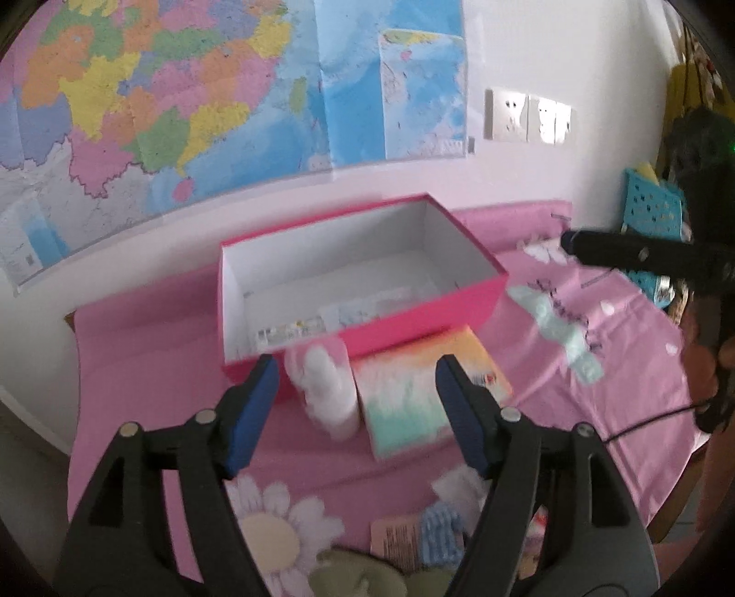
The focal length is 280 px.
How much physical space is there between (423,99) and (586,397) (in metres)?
0.423

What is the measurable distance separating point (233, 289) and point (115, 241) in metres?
0.219

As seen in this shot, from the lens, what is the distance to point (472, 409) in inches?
2.91

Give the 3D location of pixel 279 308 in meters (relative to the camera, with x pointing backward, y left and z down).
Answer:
(-0.354, 0.099, 0.023)

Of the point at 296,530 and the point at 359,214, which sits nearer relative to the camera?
the point at 296,530

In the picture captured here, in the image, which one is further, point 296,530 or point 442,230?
point 442,230

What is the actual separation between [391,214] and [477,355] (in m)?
0.218

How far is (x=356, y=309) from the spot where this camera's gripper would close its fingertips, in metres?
0.211

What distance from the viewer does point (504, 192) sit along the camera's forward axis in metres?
0.442

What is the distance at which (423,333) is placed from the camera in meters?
0.261

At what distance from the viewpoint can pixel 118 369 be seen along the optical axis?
0.973 feet

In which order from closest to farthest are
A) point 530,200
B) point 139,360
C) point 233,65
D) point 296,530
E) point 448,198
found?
point 296,530
point 233,65
point 139,360
point 448,198
point 530,200

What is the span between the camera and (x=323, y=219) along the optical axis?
34.2 centimetres

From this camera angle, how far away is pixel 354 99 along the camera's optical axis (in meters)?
0.291

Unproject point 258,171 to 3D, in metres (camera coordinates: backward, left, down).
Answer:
(-0.320, 0.124, -0.149)

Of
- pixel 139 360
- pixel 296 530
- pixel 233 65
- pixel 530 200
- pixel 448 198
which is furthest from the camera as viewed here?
pixel 530 200

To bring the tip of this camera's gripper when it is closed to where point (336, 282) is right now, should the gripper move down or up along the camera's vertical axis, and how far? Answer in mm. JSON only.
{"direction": "up", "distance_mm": 46}

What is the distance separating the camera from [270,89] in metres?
0.255

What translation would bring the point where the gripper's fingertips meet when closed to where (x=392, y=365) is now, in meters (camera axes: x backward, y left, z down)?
(-0.106, -0.030, 0.029)

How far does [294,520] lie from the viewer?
0.591 feet

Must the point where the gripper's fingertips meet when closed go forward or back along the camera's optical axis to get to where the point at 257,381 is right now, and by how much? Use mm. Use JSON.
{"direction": "back", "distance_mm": 40}

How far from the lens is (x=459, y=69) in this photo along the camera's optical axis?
287mm

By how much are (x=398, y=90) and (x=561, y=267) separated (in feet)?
1.251

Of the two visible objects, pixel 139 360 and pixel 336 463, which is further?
pixel 139 360

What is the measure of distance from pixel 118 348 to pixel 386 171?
19.27 inches

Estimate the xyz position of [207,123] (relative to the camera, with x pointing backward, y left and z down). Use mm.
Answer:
(-258, 177, -197)

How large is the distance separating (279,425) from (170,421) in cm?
13.7
